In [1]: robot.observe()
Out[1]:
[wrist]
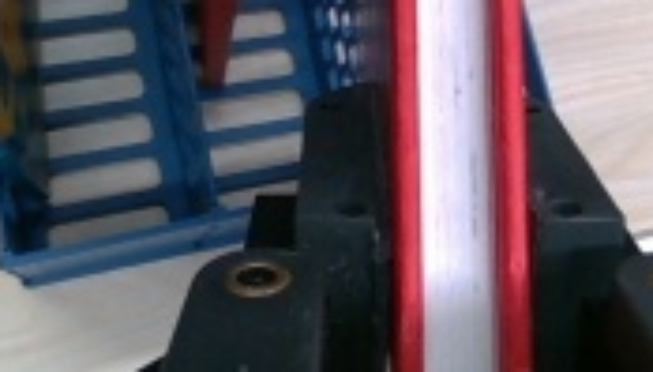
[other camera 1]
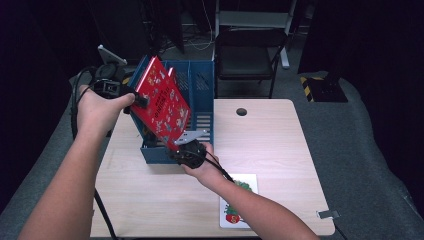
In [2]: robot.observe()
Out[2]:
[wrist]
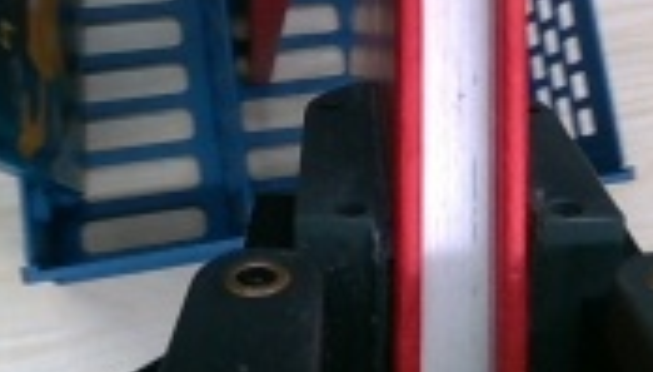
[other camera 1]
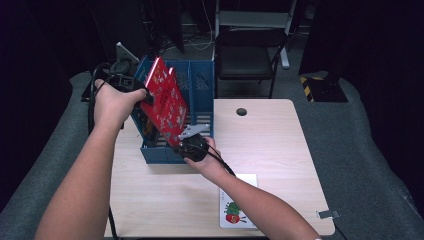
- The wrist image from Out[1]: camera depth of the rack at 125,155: 41.6 cm.
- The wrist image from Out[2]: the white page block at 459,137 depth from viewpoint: 8.3 cm.
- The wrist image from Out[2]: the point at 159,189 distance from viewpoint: 40.0 cm.
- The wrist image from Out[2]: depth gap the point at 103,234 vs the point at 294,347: 32.6 cm.
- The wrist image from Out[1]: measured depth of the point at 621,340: 7.3 cm.
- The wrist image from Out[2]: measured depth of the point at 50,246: 35.8 cm.
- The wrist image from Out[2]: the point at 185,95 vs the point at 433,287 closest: The point at 433,287.
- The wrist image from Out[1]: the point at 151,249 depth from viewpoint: 37.3 cm.
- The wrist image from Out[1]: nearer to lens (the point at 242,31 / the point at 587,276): The point at 587,276.
